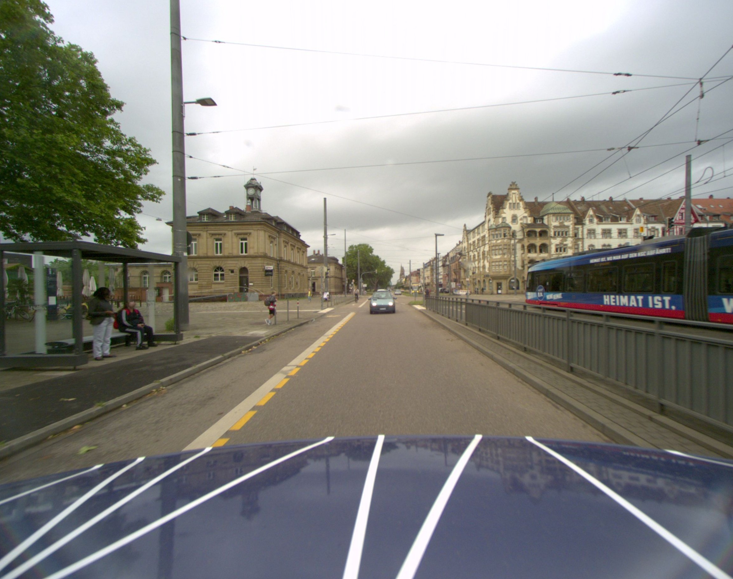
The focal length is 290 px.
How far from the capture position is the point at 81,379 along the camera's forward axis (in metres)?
5.63

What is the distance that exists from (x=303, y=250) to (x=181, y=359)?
47455 mm

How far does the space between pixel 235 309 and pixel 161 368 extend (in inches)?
835

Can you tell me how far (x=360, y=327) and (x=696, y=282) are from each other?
39.8 ft

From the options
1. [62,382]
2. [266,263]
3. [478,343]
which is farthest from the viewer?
[266,263]

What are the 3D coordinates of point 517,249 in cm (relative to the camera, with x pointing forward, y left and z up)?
(6329, -3438, 910)

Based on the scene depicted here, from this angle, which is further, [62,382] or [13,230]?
[13,230]

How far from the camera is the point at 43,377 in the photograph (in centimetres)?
589

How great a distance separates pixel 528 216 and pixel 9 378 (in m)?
74.1

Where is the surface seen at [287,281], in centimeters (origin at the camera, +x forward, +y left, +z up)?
(4574, 1217, 118)

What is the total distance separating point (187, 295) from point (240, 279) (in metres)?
7.19

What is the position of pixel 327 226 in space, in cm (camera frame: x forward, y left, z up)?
(3791, 503, 817)

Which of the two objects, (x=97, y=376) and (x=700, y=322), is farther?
(x=700, y=322)

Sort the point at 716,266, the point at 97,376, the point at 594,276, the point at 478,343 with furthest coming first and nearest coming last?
the point at 594,276
the point at 716,266
the point at 478,343
the point at 97,376

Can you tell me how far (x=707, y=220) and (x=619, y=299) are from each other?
8322 centimetres

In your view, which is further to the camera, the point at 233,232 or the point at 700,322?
the point at 233,232

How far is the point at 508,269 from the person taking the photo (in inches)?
2465

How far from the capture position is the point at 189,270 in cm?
3883

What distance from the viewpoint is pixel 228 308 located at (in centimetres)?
2816

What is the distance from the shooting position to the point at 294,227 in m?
51.1

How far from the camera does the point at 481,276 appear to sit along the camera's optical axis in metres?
74.8

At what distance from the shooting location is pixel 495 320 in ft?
23.0

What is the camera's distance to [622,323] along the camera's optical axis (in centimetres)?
1263
